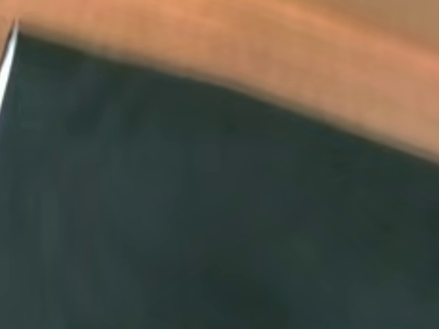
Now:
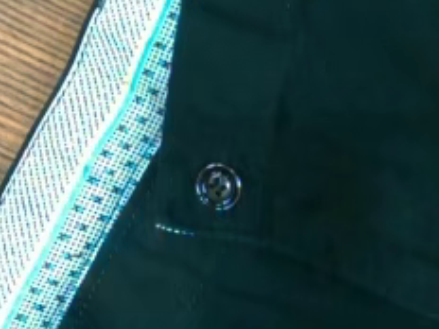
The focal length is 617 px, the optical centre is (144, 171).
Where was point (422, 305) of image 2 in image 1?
out of view
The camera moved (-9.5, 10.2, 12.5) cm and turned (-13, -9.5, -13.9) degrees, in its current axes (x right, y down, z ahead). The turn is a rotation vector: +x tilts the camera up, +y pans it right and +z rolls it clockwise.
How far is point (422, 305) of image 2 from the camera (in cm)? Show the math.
Match in image 1: out of view, so can't triangulate
Depth ≈ 21.9 cm
